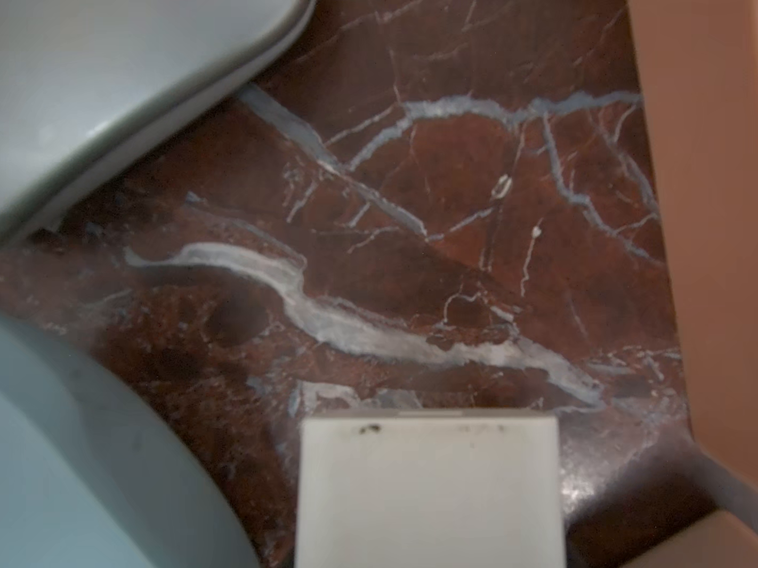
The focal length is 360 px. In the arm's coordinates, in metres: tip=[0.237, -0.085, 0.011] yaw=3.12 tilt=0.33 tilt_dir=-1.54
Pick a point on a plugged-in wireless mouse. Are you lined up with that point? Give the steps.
Plugged-in wireless mouse: pixel (60, 85)
Where the gripper would land: (433, 509)
Offset right in the image ~ -0.067 m
Offset up in the image ~ 0.094 m
Image right, in the arm's axes = (cos(yaw), sin(yaw)) = (cos(3.12), sin(3.12)) = (-1.000, 0.022)
Image up, in the arm's axes = (-sin(yaw), cos(yaw)) = (-0.022, -1.000)
Move = offset right * image right + offset up * image up = -0.067 * (-1.000, 0.022) + 0.094 * (-0.022, -1.000) = (0.065, -0.095) m
New position = tip + move = (0.237, -0.085) + (0.065, -0.095) = (0.302, -0.180) m
Length of the move = sqrt(0.065**2 + (-0.095)**2) = 0.115 m
Lined up (within 0.02 m)? 0.115 >= 0.02, so no
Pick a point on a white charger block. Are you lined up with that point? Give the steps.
White charger block: pixel (430, 520)
Where the gripper would land: (433, 509)
Offset right in the image ~ 0.000 m
Offset up in the image ~ 0.025 m, ignoring height (the point only appears below the landing spot because of the viewpoint)
Image right, in the arm's axes = (cos(yaw), sin(yaw)) = (cos(3.12), sin(3.12)) = (-1.000, 0.022)
Image up, in the arm's axes = (-sin(yaw), cos(yaw)) = (-0.022, -1.000)
Move = offset right * image right + offset up * image up = 0.000 * (-1.000, 0.022) + 0.025 * (-0.022, -1.000) = (-0.001, -0.025) m
New position = tip + move = (0.237, -0.085) + (-0.001, -0.025) = (0.236, -0.110) m
Length of the move = sqrt((-0.001)**2 + (-0.025)**2) = 0.025 m
Lined up (within 0.02 m)? 0.025 >= 0.02, so no
